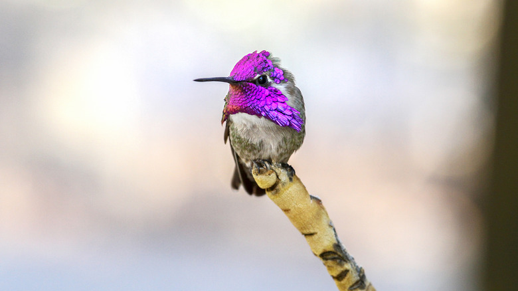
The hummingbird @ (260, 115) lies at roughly 25.3 cm from the camera.
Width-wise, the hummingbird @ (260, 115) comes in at 3.3 cm.
